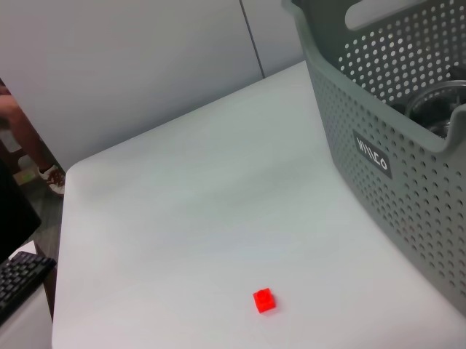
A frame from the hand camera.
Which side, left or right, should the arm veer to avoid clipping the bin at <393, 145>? Left
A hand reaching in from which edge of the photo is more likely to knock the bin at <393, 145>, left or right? Right
